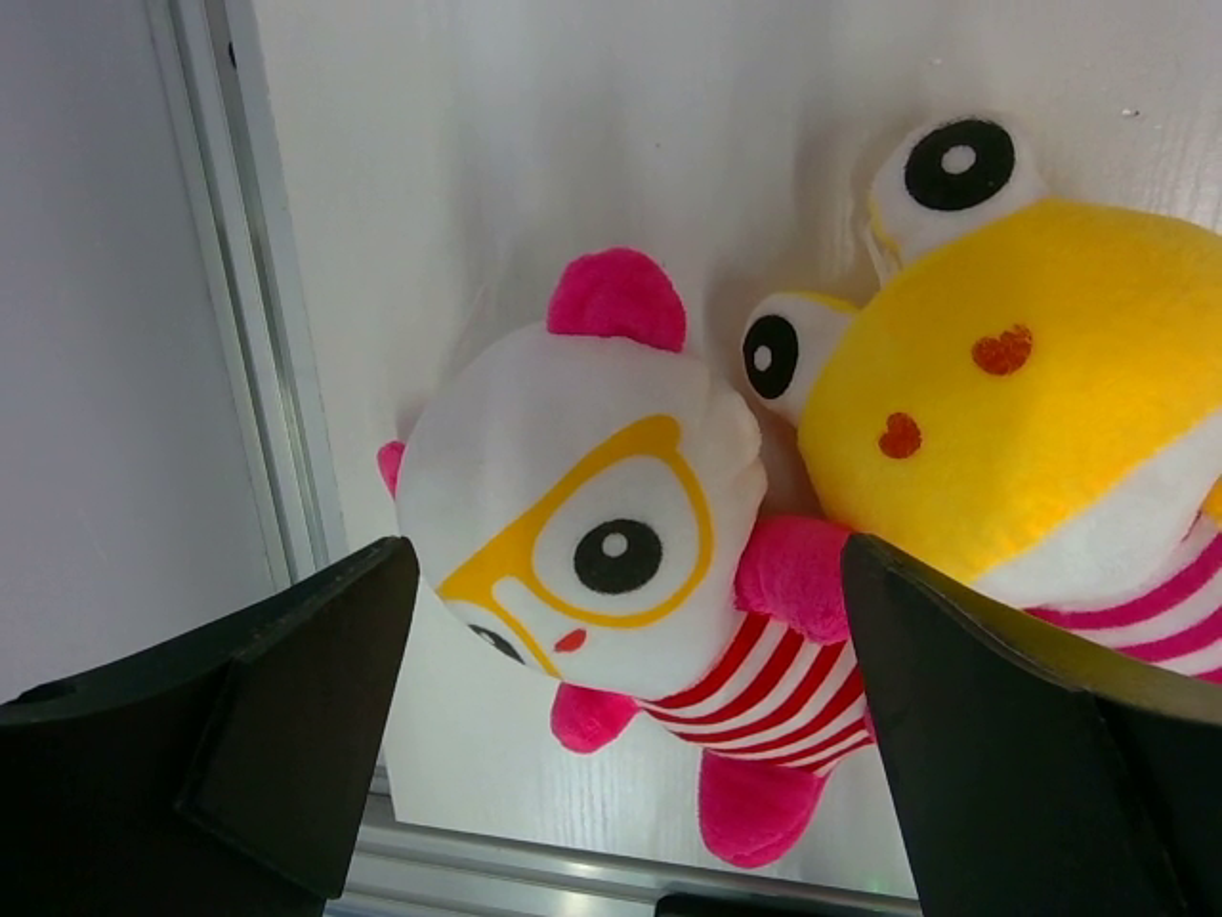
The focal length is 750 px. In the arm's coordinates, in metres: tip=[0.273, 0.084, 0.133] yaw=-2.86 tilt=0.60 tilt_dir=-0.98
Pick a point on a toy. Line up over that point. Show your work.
Toy: pixel (575, 486)
Spot straight below the gripper: (655, 498)
Gap right in the image ≈ -0.019 m
Gap up in the image ≈ 0.002 m
Image right, in the arm's axes = (cos(yaw), sin(yaw)) = (cos(-2.86), sin(-2.86)) = (-0.961, -0.278)
Image up, in the arm's axes = (-sin(yaw), cos(yaw)) = (0.278, -0.961)
Move = gap right × image right + gap up × image up = -0.019 × (-0.961, -0.278) + 0.002 × (0.278, -0.961) = (0.019, 0.003) m
Goal = tip + move = (0.273, 0.084) + (0.019, 0.003) = (0.292, 0.087) m
Distance to move = √(0.019² + 0.003²) = 0.019 m
Already lined up (within 0.02 m)? 0.019 < 0.02, so yes
